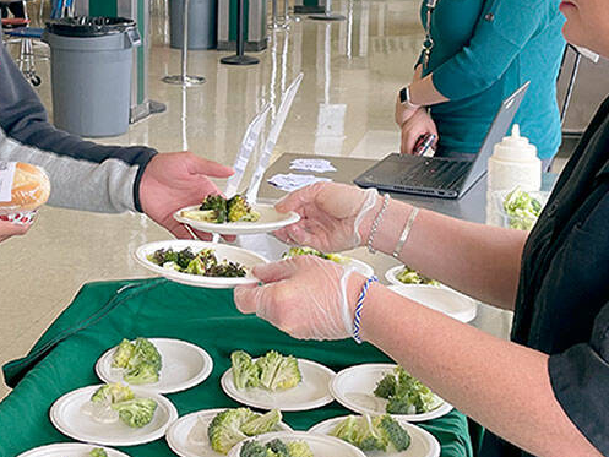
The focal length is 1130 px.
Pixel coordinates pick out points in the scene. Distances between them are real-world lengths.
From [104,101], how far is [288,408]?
5.66m

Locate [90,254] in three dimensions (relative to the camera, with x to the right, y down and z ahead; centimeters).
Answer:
(-95, 11, 494)

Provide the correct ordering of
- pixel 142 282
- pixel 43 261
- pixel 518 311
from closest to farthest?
pixel 518 311 → pixel 142 282 → pixel 43 261

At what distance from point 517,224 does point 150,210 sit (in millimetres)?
798

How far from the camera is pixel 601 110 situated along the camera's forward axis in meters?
1.53

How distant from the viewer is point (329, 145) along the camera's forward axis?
7172 mm

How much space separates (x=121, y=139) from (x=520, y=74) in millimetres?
4311

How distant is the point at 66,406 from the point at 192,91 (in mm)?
7654

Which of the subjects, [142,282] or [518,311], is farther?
[142,282]

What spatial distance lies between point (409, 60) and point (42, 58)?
139 inches

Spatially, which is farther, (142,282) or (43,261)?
(43,261)

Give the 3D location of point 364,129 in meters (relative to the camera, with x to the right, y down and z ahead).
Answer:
(0.40, -0.68, 7.74)

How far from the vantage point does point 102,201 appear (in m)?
1.82

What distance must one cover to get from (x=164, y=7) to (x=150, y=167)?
44.8 ft

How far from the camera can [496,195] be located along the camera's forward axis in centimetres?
240

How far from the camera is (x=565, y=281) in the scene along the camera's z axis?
4.19 ft

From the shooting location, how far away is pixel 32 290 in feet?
14.6

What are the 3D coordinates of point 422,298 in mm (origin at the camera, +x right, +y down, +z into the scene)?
(210, 124, 2113)

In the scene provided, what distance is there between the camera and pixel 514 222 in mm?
2291

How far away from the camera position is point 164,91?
9113mm

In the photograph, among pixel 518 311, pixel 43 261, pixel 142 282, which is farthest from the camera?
pixel 43 261

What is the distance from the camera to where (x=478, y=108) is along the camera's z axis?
10.9 feet
